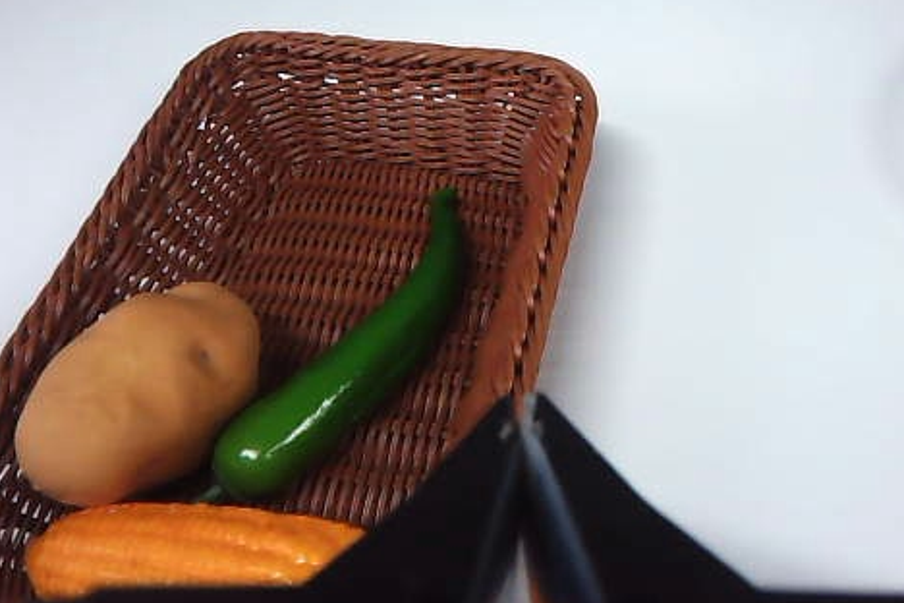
- Where should a robot be, left or right of the orange ridged corn, to pull it away from the side edge of the picture it's nearest?
- Right
- With y measured upward from the image's bottom edge, which of the orange ridged corn or the tan potato comes first when sorting by y descending?
- The tan potato
- Suppose the picture is shown in a mirror. Does the basket at <286, 165> then appear on the left?
- No
- In a y-up frame laid over the photo, is the y component of the offset vector from the orange ridged corn toward the tan potato positive or negative?
- Positive
- Sorting detections by x ascending, would the tan potato come after or before an object sitting exactly at the image centre?
- Before
